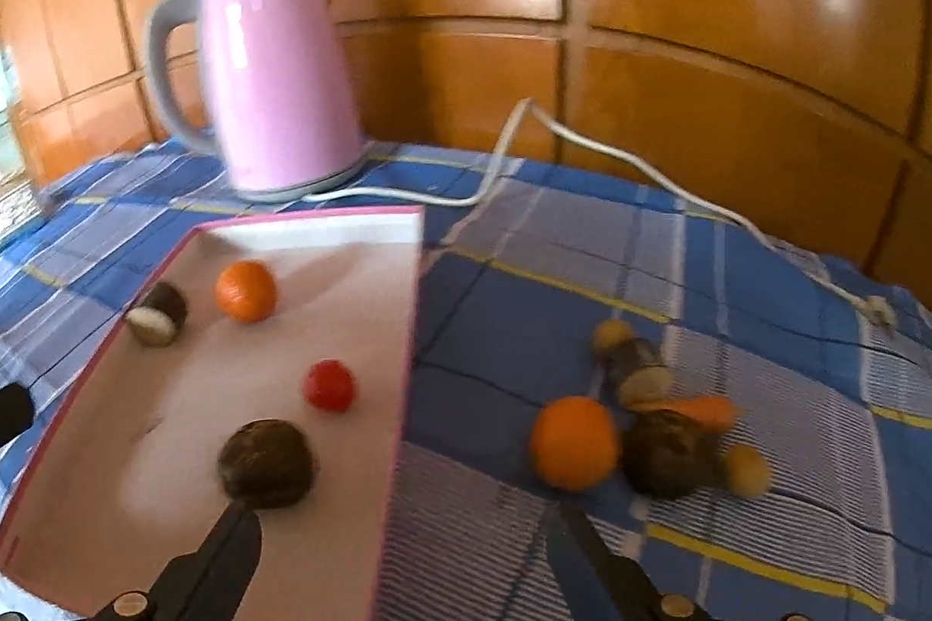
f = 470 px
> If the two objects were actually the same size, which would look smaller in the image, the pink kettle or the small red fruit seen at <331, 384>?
The pink kettle.
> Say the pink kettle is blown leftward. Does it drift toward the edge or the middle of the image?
The edge.
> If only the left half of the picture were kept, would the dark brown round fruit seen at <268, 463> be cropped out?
No.
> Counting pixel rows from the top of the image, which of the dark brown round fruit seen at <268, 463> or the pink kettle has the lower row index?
The pink kettle.
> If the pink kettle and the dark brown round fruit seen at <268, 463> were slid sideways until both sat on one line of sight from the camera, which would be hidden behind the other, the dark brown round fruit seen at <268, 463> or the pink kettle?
The pink kettle.
